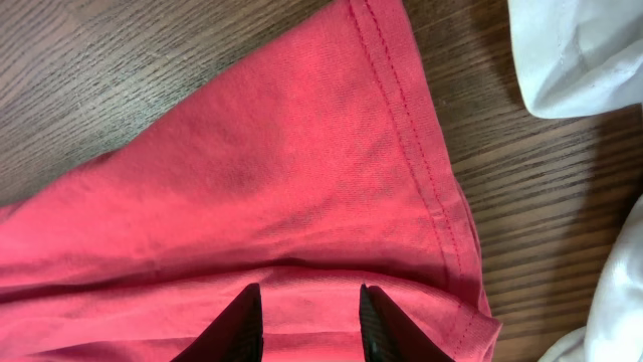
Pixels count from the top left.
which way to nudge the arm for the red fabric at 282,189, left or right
Left
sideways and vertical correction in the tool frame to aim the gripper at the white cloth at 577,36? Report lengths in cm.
8.7 cm to the right; 7.0 cm up
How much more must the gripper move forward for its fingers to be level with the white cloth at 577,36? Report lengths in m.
0.048 m
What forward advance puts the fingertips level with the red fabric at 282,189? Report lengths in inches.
2.5 in
